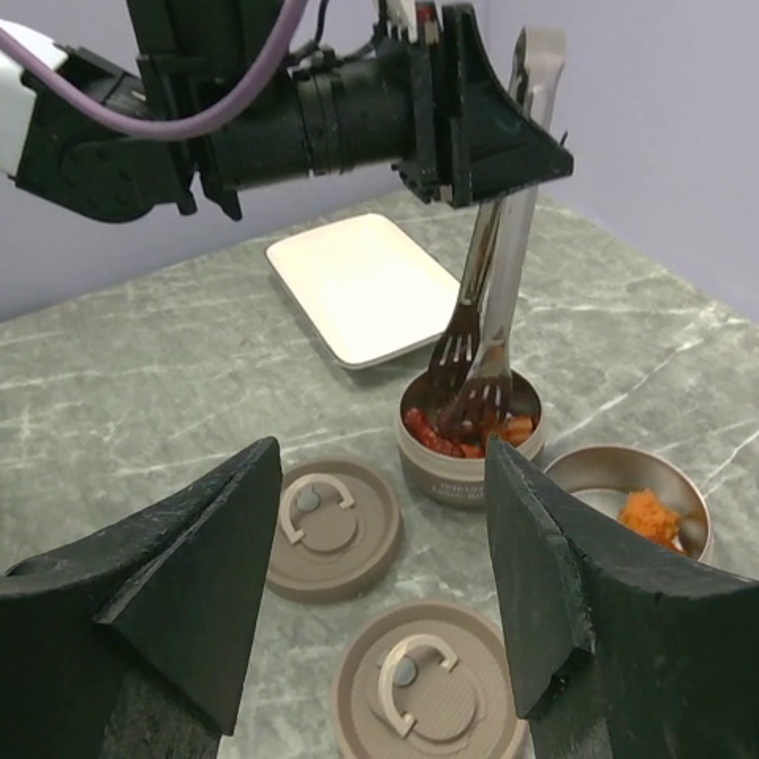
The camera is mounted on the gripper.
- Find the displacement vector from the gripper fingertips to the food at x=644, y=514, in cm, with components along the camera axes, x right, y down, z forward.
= [16.4, 7.2, 25.3]
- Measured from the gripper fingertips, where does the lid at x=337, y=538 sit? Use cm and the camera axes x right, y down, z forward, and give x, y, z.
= [-3.9, 9.7, 29.1]
